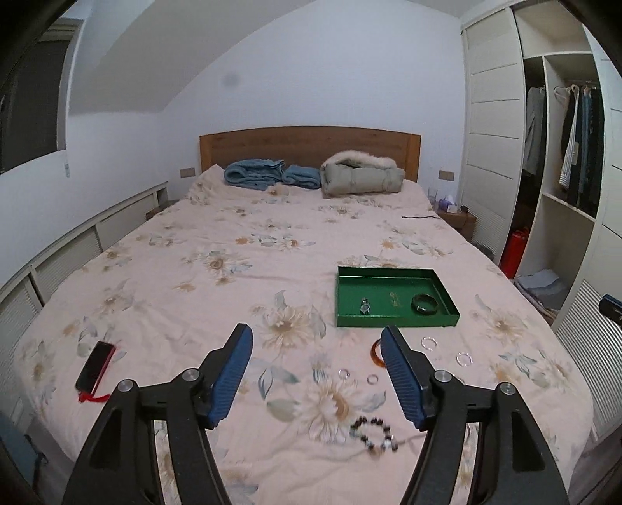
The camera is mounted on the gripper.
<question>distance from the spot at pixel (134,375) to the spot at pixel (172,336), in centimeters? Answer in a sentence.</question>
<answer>The direct distance between the spot at pixel (134,375) and the spot at pixel (172,336) works out to 13.7cm.</answer>
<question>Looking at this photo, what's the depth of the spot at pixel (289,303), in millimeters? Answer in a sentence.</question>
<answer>The spot at pixel (289,303) lies at roughly 586mm from the camera.</answer>
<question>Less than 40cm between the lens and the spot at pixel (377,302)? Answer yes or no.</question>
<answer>no</answer>
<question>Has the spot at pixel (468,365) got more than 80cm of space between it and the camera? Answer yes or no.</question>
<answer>no</answer>
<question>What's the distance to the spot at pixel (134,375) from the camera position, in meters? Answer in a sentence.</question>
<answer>Seen from the camera, the spot at pixel (134,375) lies at a depth of 0.351m.</answer>
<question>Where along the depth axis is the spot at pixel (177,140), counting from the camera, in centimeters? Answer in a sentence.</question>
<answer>From the viewpoint of this photo, the spot at pixel (177,140) is 172.5cm away.</answer>
